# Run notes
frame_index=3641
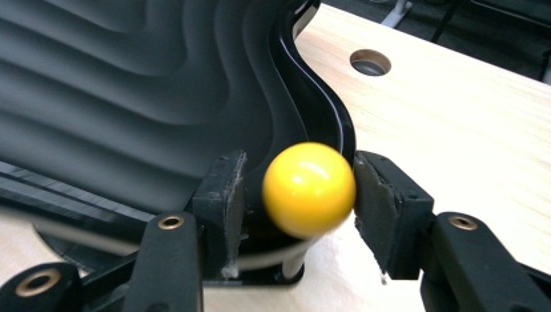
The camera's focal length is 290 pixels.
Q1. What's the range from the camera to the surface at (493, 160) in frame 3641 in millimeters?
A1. 276mm

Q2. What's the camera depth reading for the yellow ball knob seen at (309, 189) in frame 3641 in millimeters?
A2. 87mm

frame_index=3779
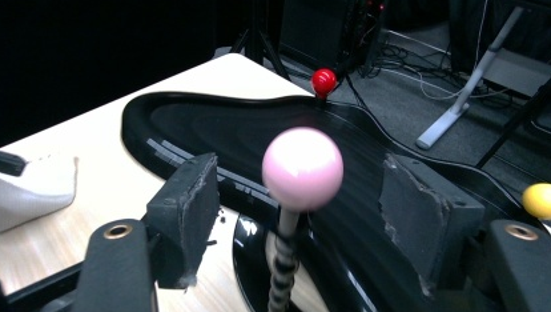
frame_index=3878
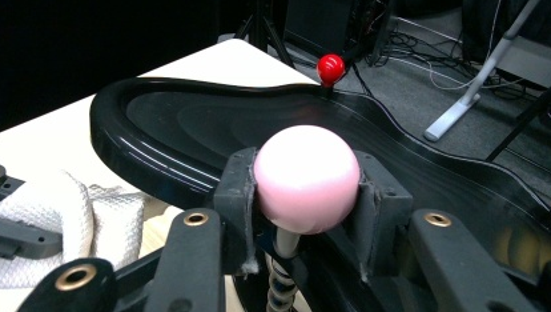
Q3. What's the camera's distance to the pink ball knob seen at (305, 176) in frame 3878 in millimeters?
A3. 75mm

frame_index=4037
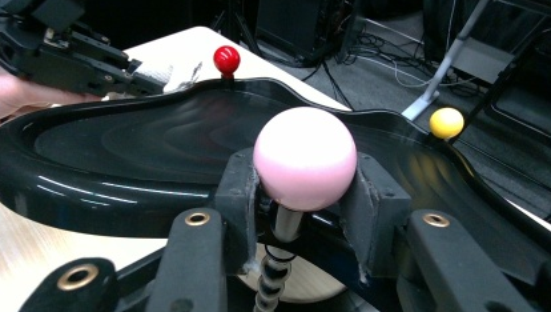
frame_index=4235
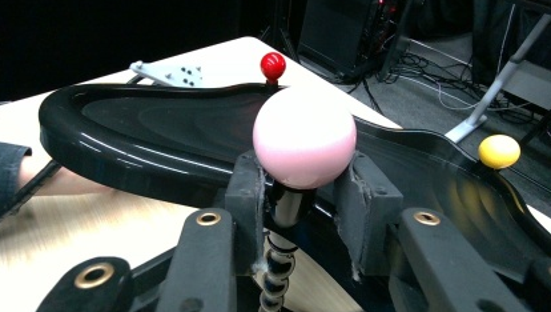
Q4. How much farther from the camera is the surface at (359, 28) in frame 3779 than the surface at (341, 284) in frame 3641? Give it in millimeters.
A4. 1516mm

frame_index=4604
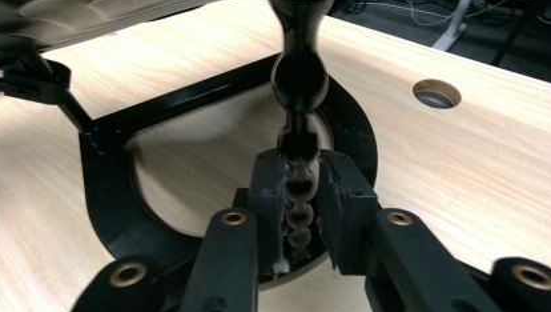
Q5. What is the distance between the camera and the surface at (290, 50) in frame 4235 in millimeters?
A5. 1585mm

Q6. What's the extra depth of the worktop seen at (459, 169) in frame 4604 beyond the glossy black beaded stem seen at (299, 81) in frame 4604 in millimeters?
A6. 181mm

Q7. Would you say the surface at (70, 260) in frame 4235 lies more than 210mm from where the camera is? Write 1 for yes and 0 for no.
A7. 1

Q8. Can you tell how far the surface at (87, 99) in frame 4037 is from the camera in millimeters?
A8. 246mm

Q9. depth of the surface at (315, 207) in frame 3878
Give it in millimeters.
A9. 76mm

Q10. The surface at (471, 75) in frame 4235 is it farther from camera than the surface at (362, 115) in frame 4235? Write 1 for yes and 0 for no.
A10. 1

